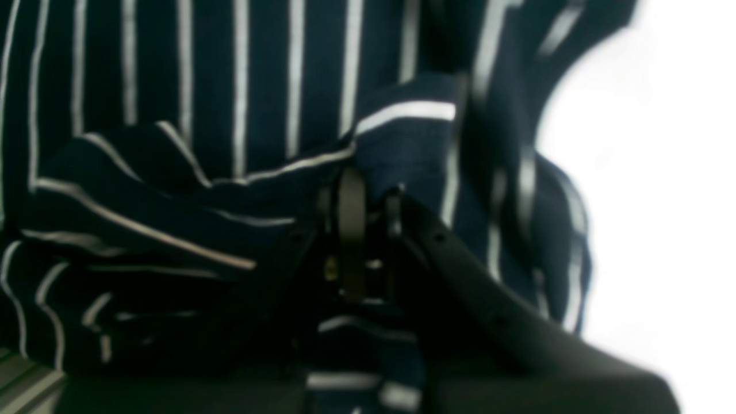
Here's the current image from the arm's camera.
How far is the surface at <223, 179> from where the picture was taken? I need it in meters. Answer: 0.146 meters.
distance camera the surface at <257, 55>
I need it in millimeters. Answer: 149 millimeters.
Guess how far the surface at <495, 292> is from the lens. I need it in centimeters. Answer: 6.4 centimeters.
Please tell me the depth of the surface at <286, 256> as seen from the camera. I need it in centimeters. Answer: 7.7 centimeters.
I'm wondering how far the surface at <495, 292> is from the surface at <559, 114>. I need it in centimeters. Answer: 12.8 centimeters.
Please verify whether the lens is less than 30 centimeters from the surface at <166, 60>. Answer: Yes.
